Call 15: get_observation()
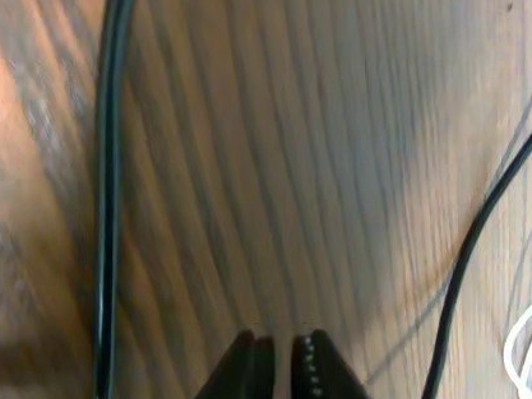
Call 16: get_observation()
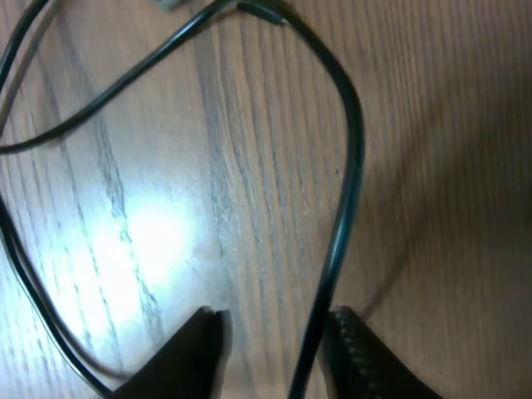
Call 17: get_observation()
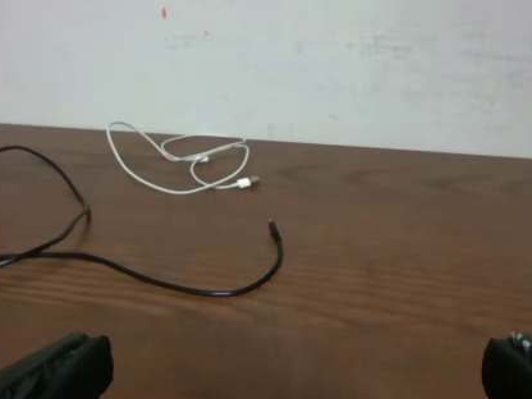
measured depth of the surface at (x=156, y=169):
0.53m
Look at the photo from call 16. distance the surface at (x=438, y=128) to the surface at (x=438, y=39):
0.04m
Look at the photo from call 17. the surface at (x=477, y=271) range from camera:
0.37m
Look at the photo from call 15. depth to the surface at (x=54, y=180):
0.09m
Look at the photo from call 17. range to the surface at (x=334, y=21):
0.53m
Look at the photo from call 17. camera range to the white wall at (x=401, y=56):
0.54m
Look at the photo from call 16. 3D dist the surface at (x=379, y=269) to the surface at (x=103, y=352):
0.15m
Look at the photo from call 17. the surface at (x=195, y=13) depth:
0.55m
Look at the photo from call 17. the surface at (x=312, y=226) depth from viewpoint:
0.43m
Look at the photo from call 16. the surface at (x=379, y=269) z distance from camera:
0.18m
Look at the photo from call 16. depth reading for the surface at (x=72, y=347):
0.19m
